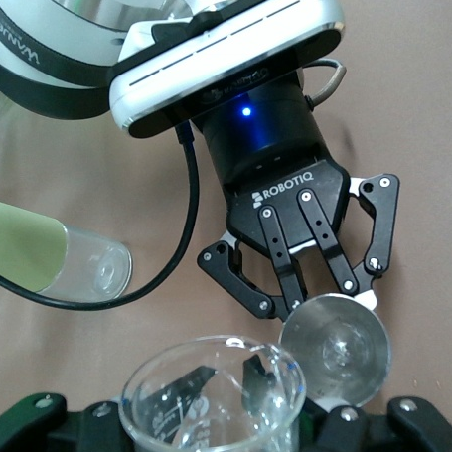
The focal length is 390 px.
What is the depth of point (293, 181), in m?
0.227
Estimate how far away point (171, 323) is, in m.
0.371
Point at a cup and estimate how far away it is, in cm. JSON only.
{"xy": [213, 405], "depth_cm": 13.0}
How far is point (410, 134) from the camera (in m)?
0.317
